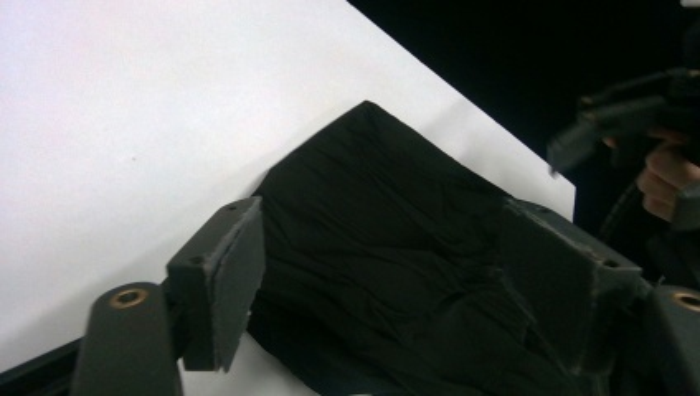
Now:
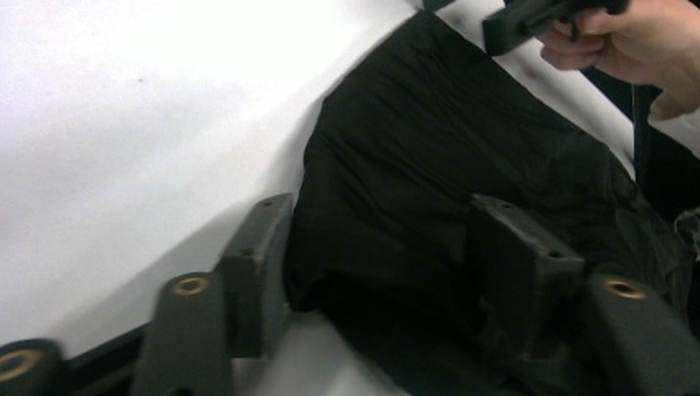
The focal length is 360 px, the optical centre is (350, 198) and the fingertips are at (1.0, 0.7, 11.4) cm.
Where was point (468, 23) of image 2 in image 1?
[409, 111]
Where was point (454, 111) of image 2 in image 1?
[384, 177]
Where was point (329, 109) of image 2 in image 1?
[270, 177]
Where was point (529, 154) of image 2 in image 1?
[448, 210]
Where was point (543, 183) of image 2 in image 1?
[459, 234]
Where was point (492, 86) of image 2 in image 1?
[422, 158]
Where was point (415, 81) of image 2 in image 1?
[351, 155]
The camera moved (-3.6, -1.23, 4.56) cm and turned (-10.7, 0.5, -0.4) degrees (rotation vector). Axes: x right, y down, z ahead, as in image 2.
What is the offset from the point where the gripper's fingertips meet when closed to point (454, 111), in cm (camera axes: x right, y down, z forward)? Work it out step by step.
Same point in image 1: (384, 177)
Lens distortion: small
Without the rotation = (384, 177) rotated by (10.7, -0.5, 0.4) degrees = (382, 108)
Parallax in x = 382 - 454 = -72 px
Pixels from centre = 382 - 350 = 32 px
Depth = (focal length * move right - pixels from centre * move ahead) / parallax = (360 * (-3.6) - 32 * 4.56) / (-72) = (-1296 - 145.92) / (-72) = -1441.92 / (-72) = 20.0 cm
Right of the camera = (x - centre x) * depth / focal length = (454 - 350) * 20.0 / 360 = 5.8 cm
Down from the camera = (y - centre y) * depth / focal length = (111 - 198) * 20.0 / 360 = -4.8 cm
Offset = (right, down, depth) - fingertips = (5.8, -4.8, 20.0) - (1.0, 0.7, 11.4) = (4.8, -5.5, 8.6) cm
Would closing now pinch that exact spot? no
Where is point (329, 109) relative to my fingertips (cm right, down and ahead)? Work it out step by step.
Same point in image 1: (270, 177)
Lens distortion: small
Without the rotation = (270, 177) rotated by (10.7, -0.5, 0.4) degrees = (265, 107)
Parallax in x = 265 - 329 = -64 px
Pixels from centre = 265 - 350 = -85 px
Depth = (focal length * move right - pixels from centre * move ahead) / parallax = (360 * (-3.6) - (-85) * 4.56) / (-64) = (-1296 - (-387.6)) / (-64) = -908.4 / (-64) = 14.2 cm
Right of the camera = (x - centre x) * depth / focal length = (329 - 350) * 14.2 / 360 = -0.8 cm
Down from the camera = (y - centre y) * depth / focal length = (109 - 198) * 14.2 / 360 = -3.5 cm
Offset = (right, down, depth) - fingertips = (-0.8, -3.5, 14.2) - (1.0, 0.7, 11.4) = (-1.8, -4.2, 2.8) cm
Would closing now pinch that exact spot? no
